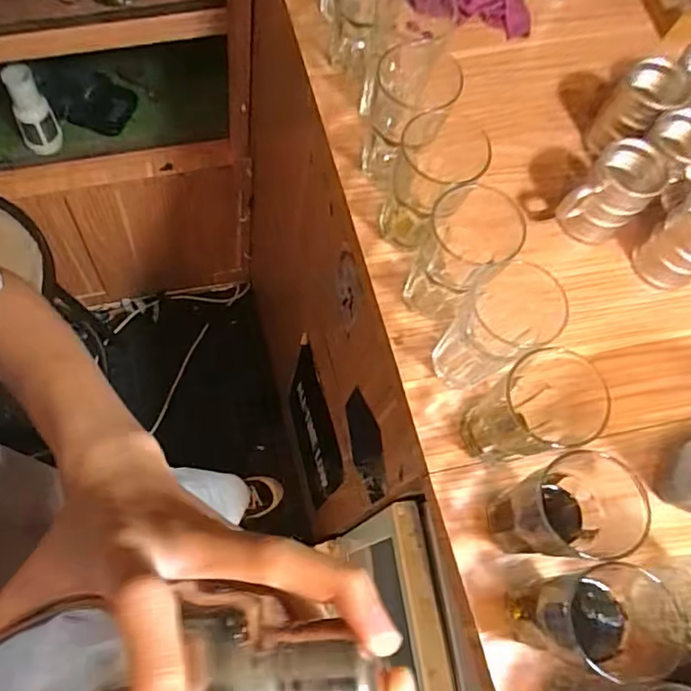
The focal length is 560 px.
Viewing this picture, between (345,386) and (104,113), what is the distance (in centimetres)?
84.9

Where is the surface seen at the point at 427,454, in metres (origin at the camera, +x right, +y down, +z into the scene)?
(0.080, 0.119, 0.591)

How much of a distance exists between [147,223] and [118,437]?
1.247m

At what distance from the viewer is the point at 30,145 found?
1194mm

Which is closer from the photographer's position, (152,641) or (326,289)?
(152,641)

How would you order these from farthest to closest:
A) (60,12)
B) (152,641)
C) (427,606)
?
(60,12) → (427,606) → (152,641)

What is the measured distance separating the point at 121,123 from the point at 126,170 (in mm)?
107

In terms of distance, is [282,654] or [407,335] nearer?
[282,654]

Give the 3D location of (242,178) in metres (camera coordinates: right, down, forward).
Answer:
(-0.259, -0.382, 1.358)

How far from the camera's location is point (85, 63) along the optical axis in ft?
4.386

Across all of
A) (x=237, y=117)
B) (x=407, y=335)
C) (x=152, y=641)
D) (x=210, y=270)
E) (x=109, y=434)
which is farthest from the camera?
(x=210, y=270)

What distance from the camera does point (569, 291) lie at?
0.710 metres

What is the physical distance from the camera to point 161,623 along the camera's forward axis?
15.3cm

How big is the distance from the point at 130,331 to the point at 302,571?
1597 mm

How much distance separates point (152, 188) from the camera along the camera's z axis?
1.304 m

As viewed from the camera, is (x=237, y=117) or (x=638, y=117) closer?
(x=638, y=117)

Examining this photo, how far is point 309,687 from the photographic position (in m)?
0.170

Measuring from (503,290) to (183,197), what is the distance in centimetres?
97.9

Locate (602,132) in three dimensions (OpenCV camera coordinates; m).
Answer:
(0.302, -0.251, 0.793)

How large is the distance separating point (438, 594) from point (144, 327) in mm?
1251

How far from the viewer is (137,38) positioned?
3.450ft

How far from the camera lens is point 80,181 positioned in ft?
4.067

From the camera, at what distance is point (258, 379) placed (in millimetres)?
1515
